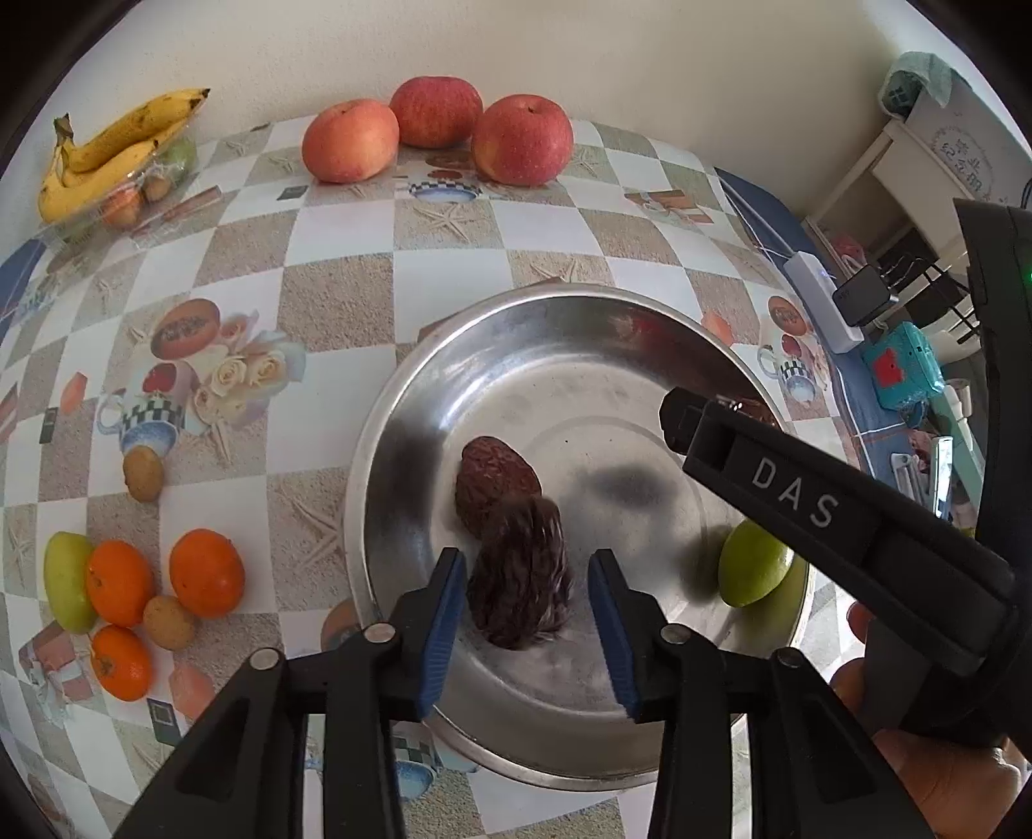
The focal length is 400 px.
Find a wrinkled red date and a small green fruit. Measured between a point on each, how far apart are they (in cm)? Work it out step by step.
Wrinkled red date: pixel (494, 481), depth ≈ 15.0 cm
Small green fruit: pixel (752, 562), depth ≈ 16.5 cm
Offset in the image plane ≈ 13.0 cm
Depth offset = 16.5 − 15.0 = 1.5 cm
Distance = √(offset in the image plane² + depth offset²) = √(13.0² + 1.5²) = 13.1 cm
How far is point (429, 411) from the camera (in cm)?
16.5
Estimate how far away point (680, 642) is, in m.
0.071
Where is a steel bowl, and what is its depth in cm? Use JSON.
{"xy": [413, 414], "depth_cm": 15.6}
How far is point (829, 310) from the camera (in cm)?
29.8
